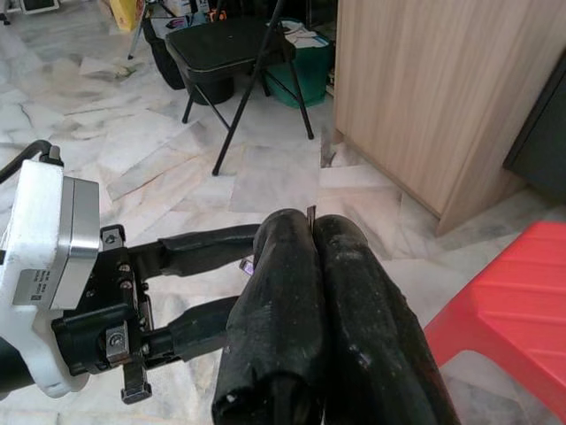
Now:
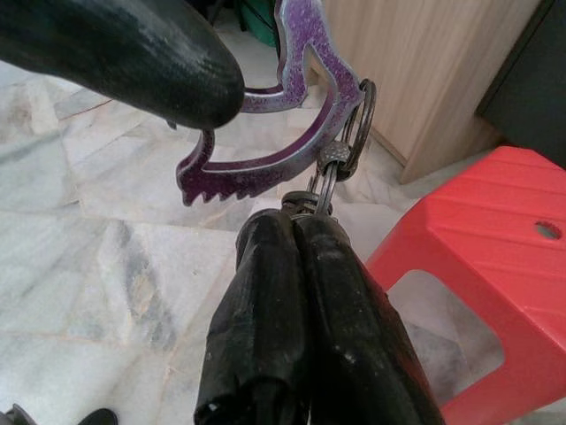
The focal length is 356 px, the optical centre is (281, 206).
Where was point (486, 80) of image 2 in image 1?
[510, 138]
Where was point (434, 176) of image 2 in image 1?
[469, 225]
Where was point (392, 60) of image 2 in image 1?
[416, 126]
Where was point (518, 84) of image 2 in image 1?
[542, 141]
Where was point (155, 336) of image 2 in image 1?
hidden
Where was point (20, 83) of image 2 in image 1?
[77, 169]
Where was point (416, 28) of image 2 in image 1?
[437, 100]
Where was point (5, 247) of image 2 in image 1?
hidden
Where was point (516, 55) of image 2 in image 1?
[536, 115]
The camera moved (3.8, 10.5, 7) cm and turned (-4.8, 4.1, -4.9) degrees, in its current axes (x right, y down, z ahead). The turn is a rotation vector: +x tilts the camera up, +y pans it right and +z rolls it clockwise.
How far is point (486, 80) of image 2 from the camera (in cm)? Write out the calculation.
Match in image 1: (510, 138)
Lens distortion: small
Without the rotation = (510, 138) rotated by (4.8, -4.1, 4.9) degrees = (485, 129)
Parallax in y = 129 - 80 = 49 px
Pixels from centre = 129 - 206 = -77 px
Depth = (focal length * move down - pixels from centre * move ahead) / parallax = (356 * 10.5 - (-77) * 7) / 49 = (3738 - (-539)) / 49 = 4277 / 49 = 87.3 cm
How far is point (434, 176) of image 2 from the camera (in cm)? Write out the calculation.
Match in image 1: (469, 225)
Lens distortion: small
Without the rotation = (469, 225) rotated by (4.8, -4.1, 4.9) degrees = (436, 209)
Parallax in y = 209 - 176 = 33 px
Pixels from centre = 209 - 206 = 3 px
Depth = (focal length * move down - pixels from centre * move ahead) / parallax = (356 * 10.5 - 3 * 7) / 33 = (3738 - 21) / 33 = 3717 / 33 = 112.6 cm
